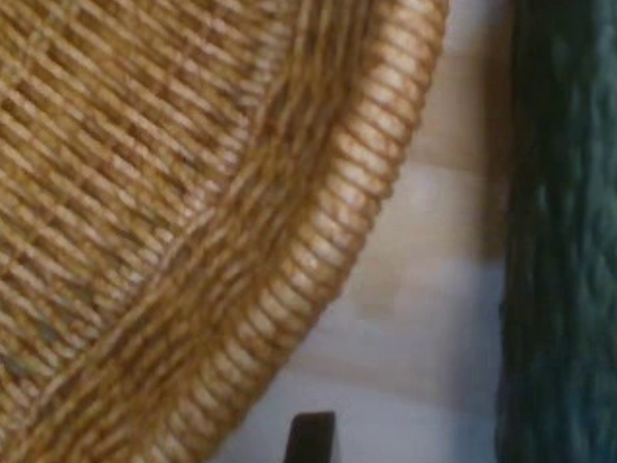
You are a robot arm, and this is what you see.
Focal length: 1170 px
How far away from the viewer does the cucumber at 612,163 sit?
19.6 centimetres

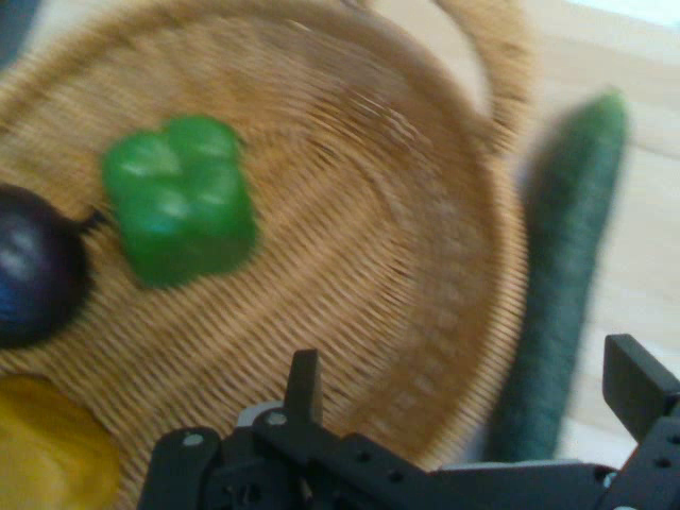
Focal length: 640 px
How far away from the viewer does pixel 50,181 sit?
33.6 centimetres

